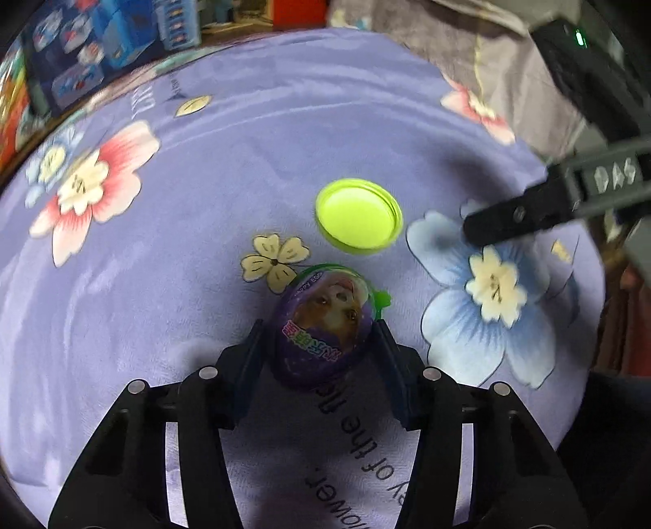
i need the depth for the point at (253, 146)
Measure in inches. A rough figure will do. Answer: 8in
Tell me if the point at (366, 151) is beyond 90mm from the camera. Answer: Yes
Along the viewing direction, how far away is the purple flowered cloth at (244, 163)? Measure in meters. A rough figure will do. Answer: 0.18m
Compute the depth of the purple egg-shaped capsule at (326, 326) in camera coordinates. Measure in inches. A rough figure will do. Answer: 4in
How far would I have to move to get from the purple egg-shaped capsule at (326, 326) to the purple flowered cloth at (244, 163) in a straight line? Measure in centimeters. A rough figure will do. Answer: 14cm
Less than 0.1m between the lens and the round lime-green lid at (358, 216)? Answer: No
